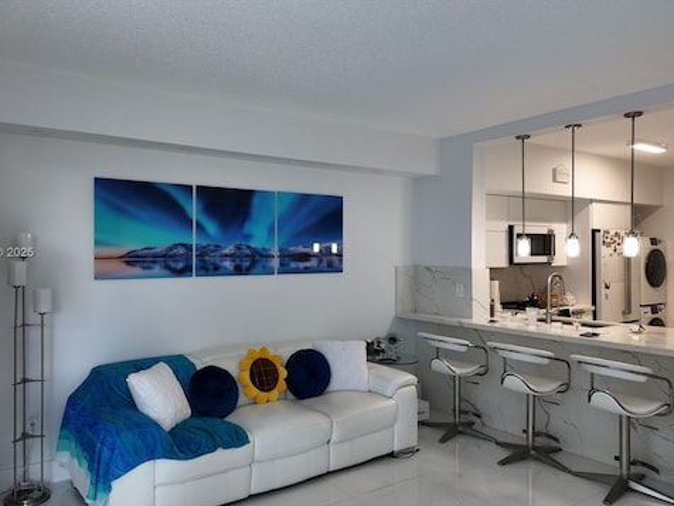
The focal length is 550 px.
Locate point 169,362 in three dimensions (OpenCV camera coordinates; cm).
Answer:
(-118, 77, 382)

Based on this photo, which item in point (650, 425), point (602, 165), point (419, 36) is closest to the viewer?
point (419, 36)

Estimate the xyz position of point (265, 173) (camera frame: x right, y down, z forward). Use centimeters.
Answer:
(-61, -67, 462)

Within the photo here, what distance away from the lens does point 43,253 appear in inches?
139

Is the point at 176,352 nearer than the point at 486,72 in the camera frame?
No

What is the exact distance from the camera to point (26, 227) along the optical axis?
3461 mm

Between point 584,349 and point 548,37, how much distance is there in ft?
8.30

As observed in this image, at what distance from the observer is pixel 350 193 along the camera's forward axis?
5.22 metres

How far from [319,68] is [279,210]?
64.8 inches

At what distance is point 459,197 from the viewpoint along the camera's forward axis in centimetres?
524

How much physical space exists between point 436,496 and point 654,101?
9.68ft

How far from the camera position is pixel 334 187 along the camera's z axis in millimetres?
5105

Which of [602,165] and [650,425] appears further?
[602,165]

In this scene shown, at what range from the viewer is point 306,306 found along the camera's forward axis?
491 centimetres

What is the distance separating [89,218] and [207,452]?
5.78ft

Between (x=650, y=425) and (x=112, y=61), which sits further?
(x=650, y=425)

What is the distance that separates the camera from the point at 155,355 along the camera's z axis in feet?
13.2

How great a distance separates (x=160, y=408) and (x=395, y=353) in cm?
254

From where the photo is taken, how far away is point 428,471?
400 cm

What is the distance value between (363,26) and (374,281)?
3094mm

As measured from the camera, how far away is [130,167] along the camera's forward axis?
3891 mm

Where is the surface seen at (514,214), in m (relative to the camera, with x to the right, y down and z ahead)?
(1.89, -0.41, 6.01)

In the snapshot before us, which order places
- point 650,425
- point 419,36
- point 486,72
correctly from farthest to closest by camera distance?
point 650,425 > point 486,72 > point 419,36
